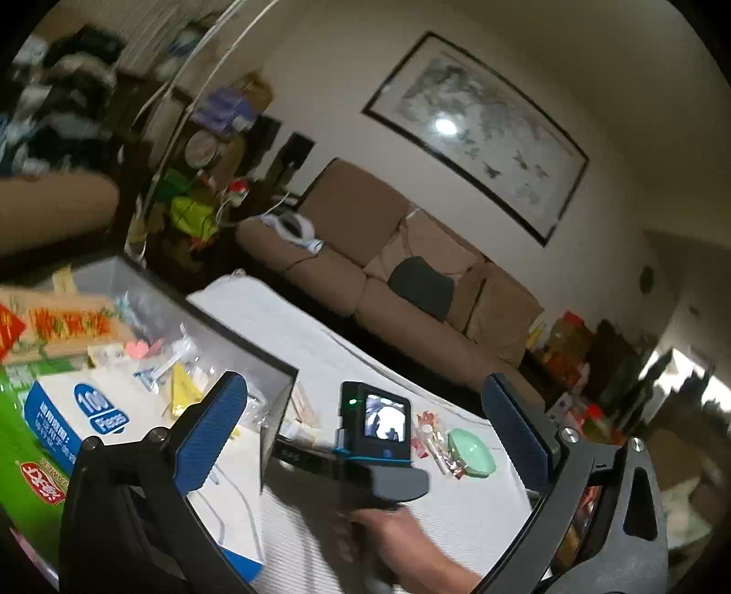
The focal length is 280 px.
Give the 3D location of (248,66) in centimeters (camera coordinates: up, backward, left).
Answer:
(157.9, -134.8, 79.0)

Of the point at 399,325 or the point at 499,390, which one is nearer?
the point at 499,390

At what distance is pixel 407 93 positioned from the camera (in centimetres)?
160.4

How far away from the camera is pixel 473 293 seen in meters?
1.70

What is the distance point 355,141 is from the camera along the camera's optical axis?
170.4 cm

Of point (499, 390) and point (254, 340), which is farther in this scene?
point (254, 340)

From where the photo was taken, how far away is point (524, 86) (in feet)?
5.01

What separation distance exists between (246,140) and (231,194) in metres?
0.61

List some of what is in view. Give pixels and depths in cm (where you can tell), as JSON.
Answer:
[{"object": "container", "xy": [278, 411]}, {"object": "green packet", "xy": [27, 457]}, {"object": "orange-printed box", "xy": [64, 324]}, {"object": "green dish", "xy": [473, 452], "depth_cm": 53.5}, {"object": "white-and-blue carton", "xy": [87, 411]}]

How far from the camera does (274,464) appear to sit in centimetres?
28.5

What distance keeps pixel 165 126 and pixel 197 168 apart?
1.421 ft

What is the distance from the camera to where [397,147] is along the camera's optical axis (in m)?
1.72

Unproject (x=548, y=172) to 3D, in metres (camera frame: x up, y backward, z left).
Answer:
(0.966, -1.728, -1.455)

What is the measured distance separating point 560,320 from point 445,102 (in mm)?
2001

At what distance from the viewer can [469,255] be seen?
166.5 centimetres

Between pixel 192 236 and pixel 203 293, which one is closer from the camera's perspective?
pixel 203 293

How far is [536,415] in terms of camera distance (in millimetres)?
74

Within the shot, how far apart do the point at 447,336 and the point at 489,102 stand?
1739mm
